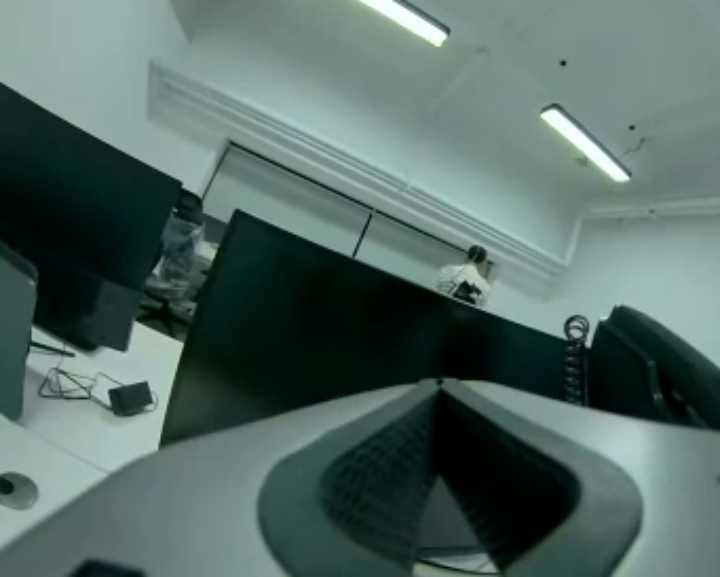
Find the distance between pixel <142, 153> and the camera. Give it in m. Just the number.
2.96
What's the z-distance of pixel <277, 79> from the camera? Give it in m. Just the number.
2.80
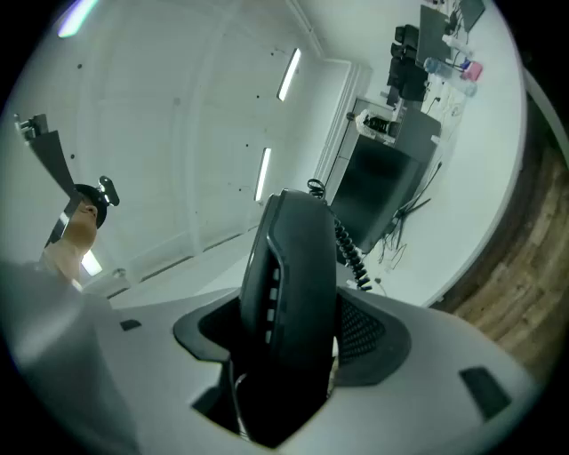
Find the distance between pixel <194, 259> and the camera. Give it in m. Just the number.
2.66
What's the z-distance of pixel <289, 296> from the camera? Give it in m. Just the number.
0.08
